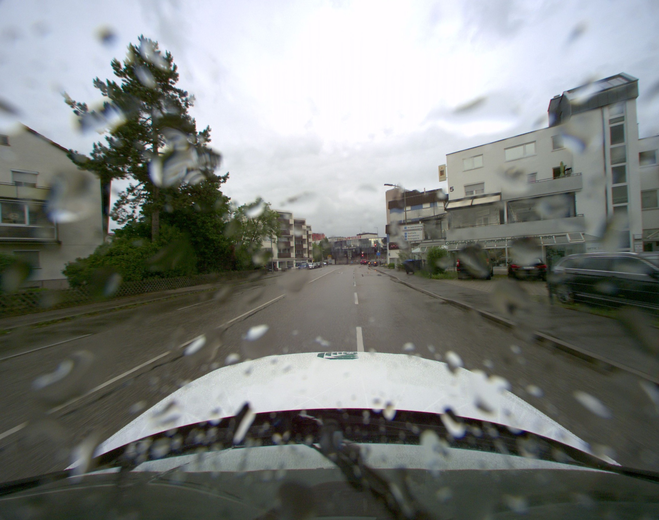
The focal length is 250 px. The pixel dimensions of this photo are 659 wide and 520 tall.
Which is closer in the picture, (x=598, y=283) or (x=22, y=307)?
(x=598, y=283)

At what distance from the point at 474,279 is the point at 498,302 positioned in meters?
9.22

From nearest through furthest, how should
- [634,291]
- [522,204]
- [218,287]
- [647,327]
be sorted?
[647,327] → [634,291] → [218,287] → [522,204]

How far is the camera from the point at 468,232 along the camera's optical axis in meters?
25.1

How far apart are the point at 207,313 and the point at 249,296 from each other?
3662 millimetres

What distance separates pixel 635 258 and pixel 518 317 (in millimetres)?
2231

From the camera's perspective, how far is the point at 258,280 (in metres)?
25.2

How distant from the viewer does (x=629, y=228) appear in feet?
62.6

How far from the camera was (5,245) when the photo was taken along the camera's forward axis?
1613 centimetres

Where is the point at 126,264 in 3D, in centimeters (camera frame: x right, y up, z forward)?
(-1127, -34, 1341)

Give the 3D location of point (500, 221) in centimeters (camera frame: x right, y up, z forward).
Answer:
(1592, 354, 2365)

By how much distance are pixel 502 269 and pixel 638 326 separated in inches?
814

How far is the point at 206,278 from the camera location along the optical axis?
20.0 m

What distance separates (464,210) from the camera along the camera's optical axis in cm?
2735

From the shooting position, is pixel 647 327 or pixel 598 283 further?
pixel 598 283

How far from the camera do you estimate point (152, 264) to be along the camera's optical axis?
1490 centimetres

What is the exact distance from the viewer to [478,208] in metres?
26.9

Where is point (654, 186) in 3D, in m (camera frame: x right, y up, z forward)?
(24.90, 5.56, 19.15)

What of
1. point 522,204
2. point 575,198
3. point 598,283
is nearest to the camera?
point 598,283

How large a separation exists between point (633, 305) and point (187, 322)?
9994 mm

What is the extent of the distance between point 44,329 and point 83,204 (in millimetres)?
16030

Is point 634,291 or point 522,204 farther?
point 522,204

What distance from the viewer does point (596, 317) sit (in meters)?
5.23
